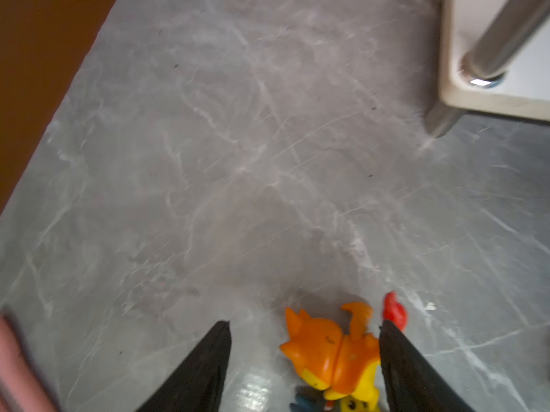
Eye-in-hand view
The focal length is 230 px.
The orange figurine seen at 326,349 sits 2.6 in from the gripper's fingertips.
